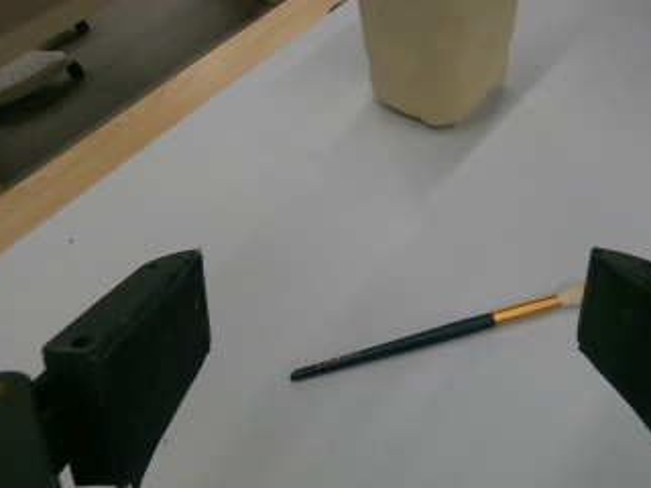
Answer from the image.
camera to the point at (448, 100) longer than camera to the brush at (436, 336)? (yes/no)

yes

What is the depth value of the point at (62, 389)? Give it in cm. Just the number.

6.4

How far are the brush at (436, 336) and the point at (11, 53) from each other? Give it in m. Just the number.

1.361

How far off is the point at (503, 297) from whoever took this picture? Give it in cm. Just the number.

23.3

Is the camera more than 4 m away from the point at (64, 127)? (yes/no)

no

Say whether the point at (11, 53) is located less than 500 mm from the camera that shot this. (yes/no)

no

